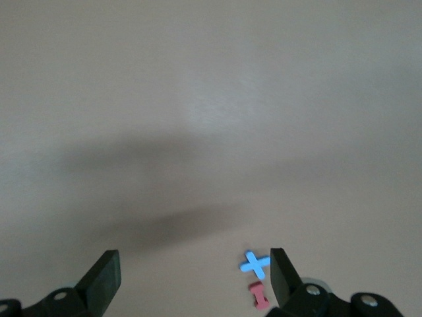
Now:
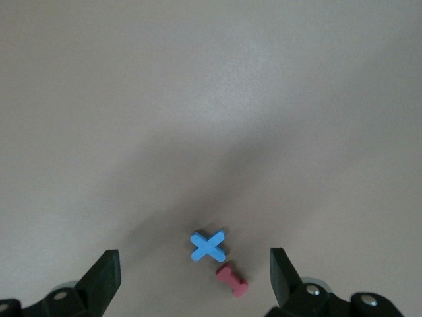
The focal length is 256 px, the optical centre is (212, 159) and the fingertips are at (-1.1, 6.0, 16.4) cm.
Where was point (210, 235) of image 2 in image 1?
[261, 256]
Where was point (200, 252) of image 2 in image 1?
[248, 266]
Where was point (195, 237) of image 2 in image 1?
[251, 254]
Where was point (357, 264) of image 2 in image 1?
out of view
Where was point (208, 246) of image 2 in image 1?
[257, 264]
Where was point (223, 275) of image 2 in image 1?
[256, 290]
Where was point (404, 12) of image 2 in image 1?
out of view
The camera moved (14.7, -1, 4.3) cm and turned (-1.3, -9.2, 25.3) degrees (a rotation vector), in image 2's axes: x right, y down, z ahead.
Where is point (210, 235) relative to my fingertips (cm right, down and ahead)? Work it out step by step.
Same point in image 1: (261, 256)
Lens distortion: small
Without the rotation = (261, 256) rotated by (1.3, 9.2, -25.3) degrees = (342, 214)
Disparity in x = 342 - 210 = 132 px
Pixels from centre = 342 - 212 = 130 px
Depth = (focal length · move right - pixels from centre · move ahead) / disparity = (256 · 14.7 - 130 · 4.3) / 132 = (3763.2 - 559) / 132 = 3204.2 / 132 = 24.3 cm
Right of the camera = (x - centre x) · depth / focal length = (210 - 212) · 24.3 / 256 = -0.2 cm
Down from the camera = (y - centre y) · depth / focal length = (235 - 159) · 24.3 / 256 = 7.2 cm
Offset = (right, down, depth) - fingertips = (-0.2, 7.2, 24.3) - (-1.1, 6.0, 16.4) = (0.9, 1.2, 7.9) cm
Between the fingers? no
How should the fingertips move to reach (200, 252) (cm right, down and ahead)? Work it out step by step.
Same point in image 1: (248, 266)
Lens distortion: small
Without the rotation = (248, 266) rotated by (1.3, 9.2, -25.3) degrees = (333, 229)
Disparity in x = 333 - 200 = 133 px
Pixels from centre = 333 - 212 = 121 px
Depth = (focal length · move right - pixels from centre · move ahead) / disparity = (256 · 14.7 - 121 · 4.3) / 133 = (3763.2 - 520.3) / 133 = 3242.9 / 133 = 24.4 cm
Right of the camera = (x - centre x) · depth / focal length = (200 - 212) · 24.4 / 256 = -1.1 cm
Down from the camera = (y - centre y) · depth / focal length = (252 - 159) · 24.4 / 256 = 8.9 cm
Offset = (right, down, depth) - fingertips = (-1.1, 8.9, 24.4) - (-1.1, 6.0, 16.4) = (0.0, 2.9, 8.0) cm
Between the fingers? no
